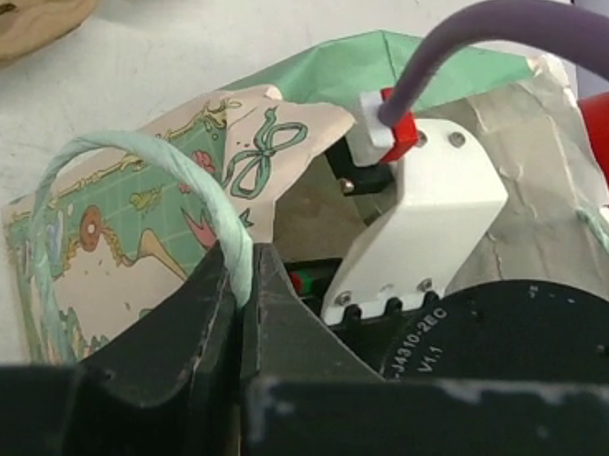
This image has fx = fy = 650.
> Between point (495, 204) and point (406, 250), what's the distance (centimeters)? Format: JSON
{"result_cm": 3.7}
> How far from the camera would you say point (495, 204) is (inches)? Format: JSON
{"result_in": 9.1}
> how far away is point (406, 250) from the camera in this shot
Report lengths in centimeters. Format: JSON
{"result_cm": 22.4}
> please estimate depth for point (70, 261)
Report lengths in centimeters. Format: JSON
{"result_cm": 22.4}
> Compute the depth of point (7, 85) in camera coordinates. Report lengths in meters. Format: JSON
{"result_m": 0.360}
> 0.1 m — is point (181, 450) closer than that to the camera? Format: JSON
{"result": true}
